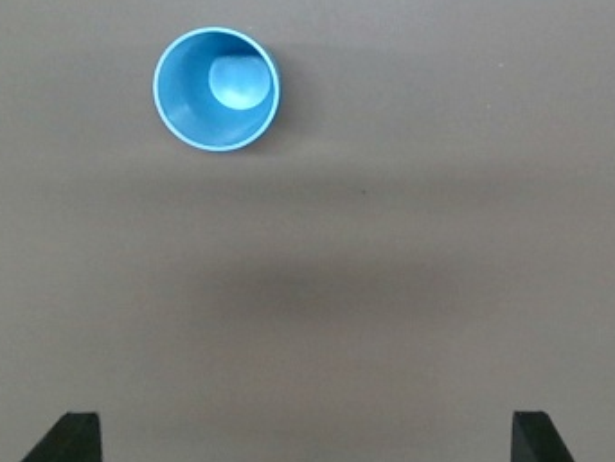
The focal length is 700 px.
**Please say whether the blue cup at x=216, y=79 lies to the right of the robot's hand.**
no

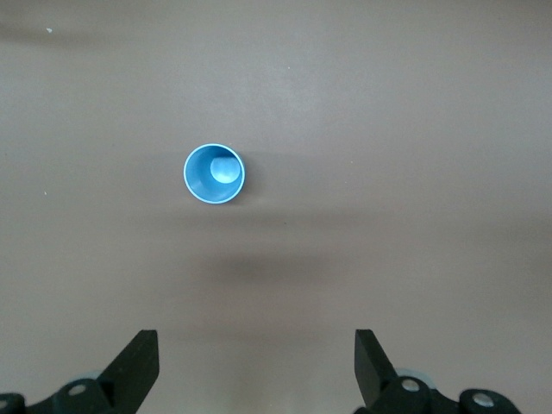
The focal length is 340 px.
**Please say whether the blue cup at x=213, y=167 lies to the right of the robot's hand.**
no

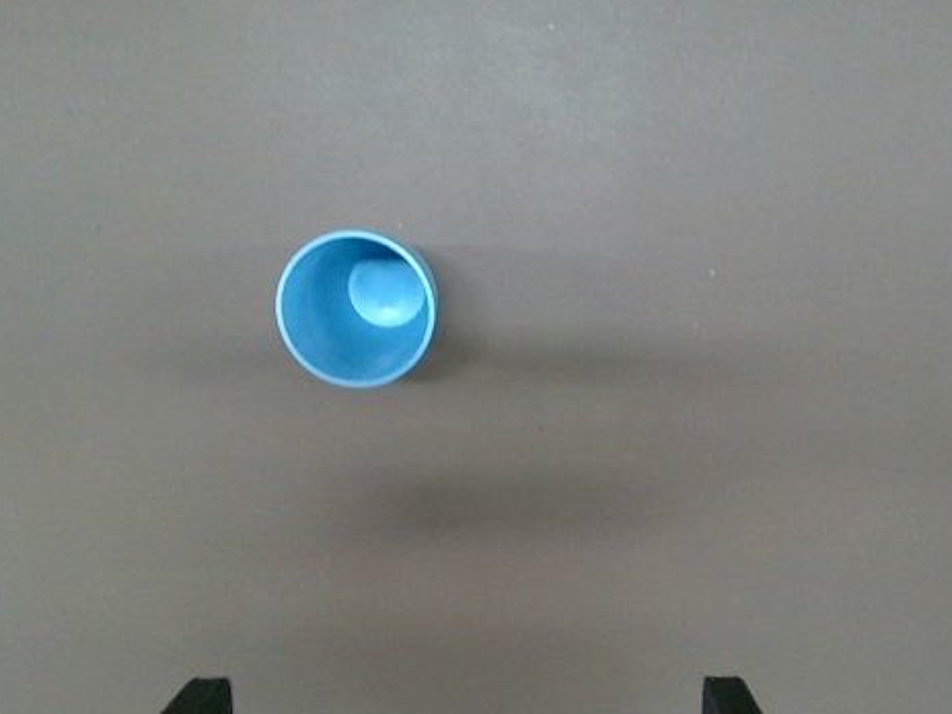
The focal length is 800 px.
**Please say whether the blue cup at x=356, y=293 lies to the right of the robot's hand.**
no

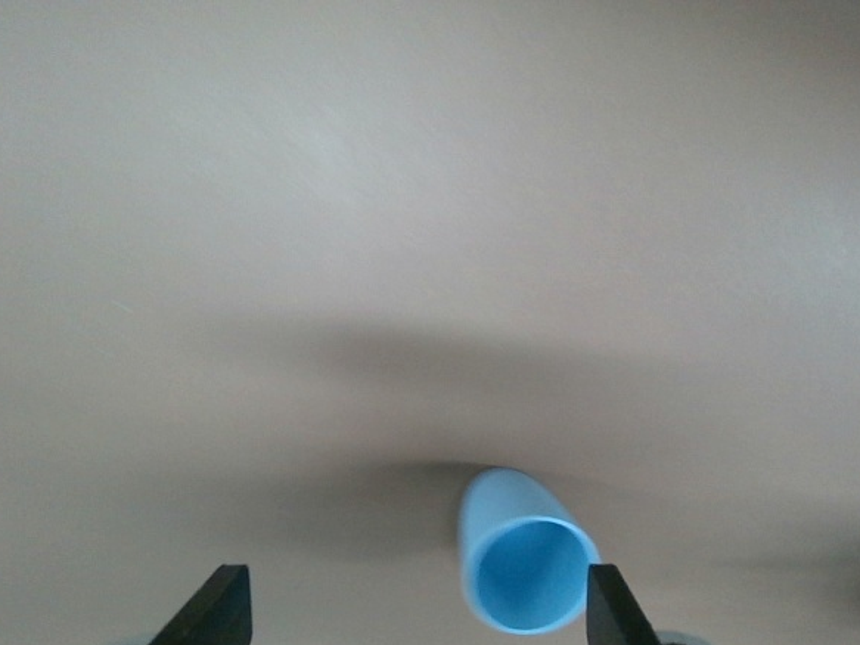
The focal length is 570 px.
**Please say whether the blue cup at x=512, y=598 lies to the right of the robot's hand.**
yes

